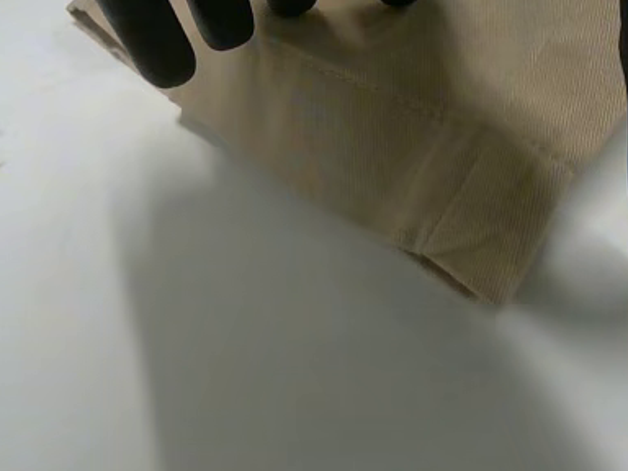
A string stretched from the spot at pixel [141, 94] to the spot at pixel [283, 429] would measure 146 millimetres.
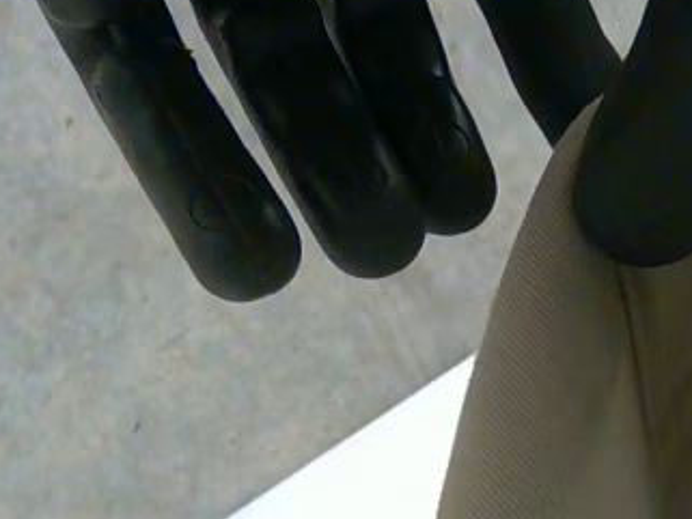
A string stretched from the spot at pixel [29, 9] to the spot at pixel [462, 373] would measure 425 millimetres.
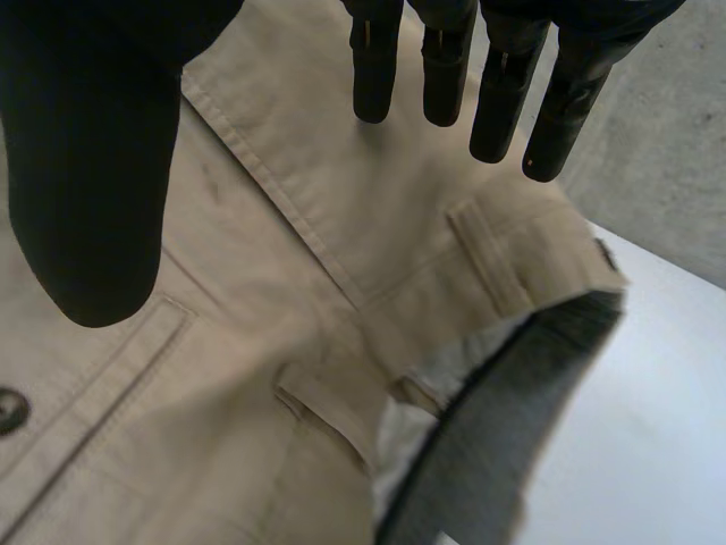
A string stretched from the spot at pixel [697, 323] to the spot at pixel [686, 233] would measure 148 millimetres.
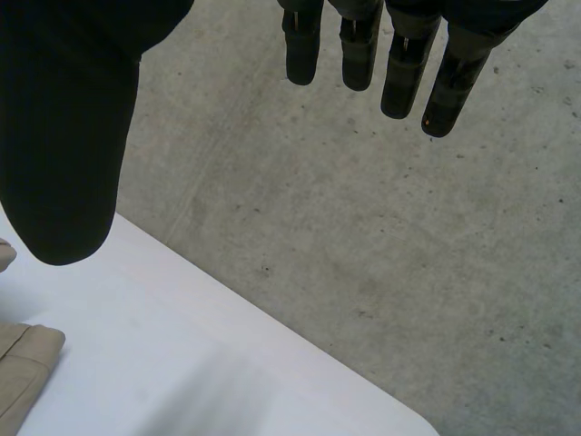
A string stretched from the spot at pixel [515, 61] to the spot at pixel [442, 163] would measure 200 millimetres.
